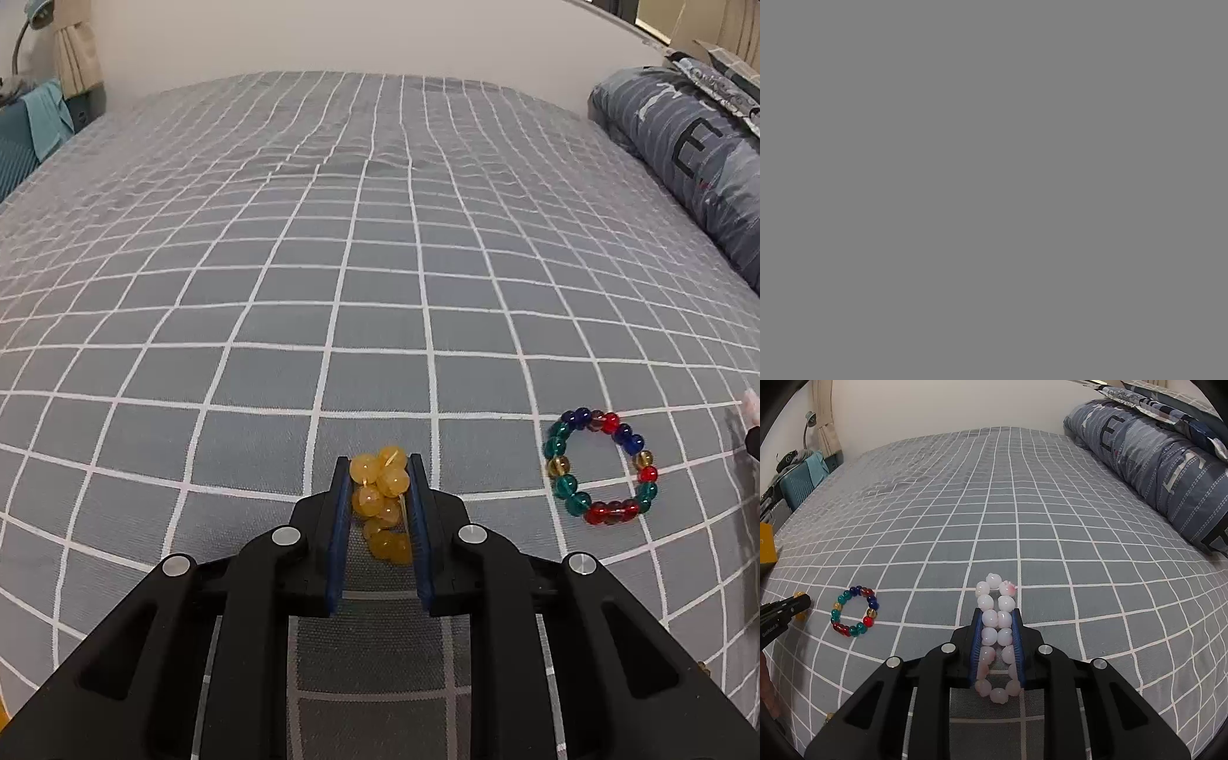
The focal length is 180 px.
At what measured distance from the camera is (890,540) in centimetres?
21.8

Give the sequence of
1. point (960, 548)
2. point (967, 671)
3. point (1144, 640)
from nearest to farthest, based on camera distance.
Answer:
point (967, 671)
point (1144, 640)
point (960, 548)

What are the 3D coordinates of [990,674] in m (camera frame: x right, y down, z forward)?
(-0.006, 0.072, 0.111)

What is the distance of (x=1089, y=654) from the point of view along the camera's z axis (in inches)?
4.56

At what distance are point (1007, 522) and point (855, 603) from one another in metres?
0.216

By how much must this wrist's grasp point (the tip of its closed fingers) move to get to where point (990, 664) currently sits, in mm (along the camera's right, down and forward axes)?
(-7, 30, -14)

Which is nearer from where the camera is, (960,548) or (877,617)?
(877,617)

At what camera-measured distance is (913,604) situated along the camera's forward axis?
149 mm

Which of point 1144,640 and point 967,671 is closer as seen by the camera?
point 967,671

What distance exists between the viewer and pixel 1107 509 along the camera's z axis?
291 millimetres

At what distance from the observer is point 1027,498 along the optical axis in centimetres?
30.6

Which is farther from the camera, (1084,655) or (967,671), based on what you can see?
(1084,655)

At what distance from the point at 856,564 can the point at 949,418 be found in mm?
922

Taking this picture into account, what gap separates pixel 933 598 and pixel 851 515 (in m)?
0.344

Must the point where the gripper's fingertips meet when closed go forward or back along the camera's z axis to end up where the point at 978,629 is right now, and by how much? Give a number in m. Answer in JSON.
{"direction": "back", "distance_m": 0.036}

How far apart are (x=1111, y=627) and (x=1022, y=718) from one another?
0.340 feet

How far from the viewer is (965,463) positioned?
0.471 metres

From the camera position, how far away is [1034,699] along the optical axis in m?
0.097

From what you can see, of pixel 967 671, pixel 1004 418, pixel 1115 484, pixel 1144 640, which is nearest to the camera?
pixel 967 671

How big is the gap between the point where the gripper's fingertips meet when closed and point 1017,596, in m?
0.033

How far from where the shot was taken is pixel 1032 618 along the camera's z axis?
0.456 ft

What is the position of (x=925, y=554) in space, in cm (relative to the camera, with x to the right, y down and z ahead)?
(-8.5, -1.8, 19.5)

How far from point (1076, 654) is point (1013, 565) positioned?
10.4 cm

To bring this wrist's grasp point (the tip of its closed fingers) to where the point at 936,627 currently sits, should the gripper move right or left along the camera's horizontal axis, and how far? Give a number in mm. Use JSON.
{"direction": "left", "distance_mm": 51}

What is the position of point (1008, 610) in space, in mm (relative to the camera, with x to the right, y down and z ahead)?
(6, 26, 116)

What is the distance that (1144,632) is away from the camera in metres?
0.119

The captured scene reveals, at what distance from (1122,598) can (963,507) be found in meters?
0.257
